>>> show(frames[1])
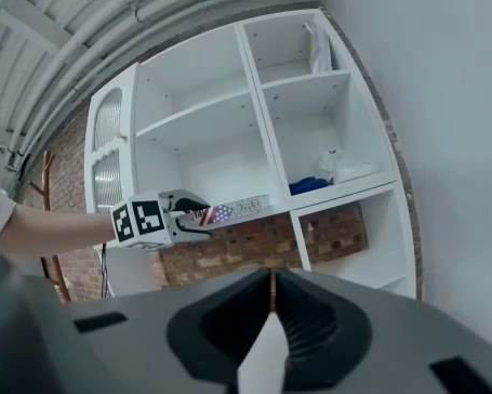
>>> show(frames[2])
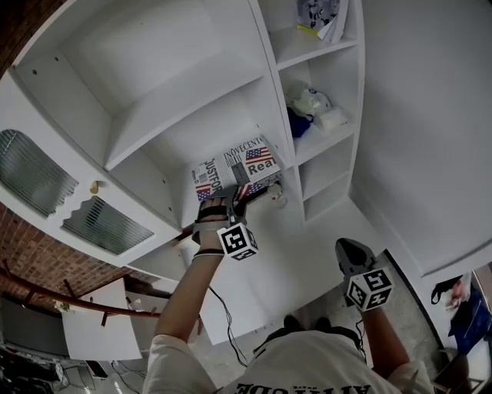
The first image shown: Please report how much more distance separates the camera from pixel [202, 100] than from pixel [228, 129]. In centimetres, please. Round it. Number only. 11
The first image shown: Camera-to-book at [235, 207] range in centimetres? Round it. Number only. 38
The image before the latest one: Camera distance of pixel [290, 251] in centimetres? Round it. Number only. 66
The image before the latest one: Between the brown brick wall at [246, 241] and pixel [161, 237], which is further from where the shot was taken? brown brick wall at [246, 241]
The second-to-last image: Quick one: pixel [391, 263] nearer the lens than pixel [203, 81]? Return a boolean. true
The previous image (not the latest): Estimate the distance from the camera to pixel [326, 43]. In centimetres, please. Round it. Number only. 33
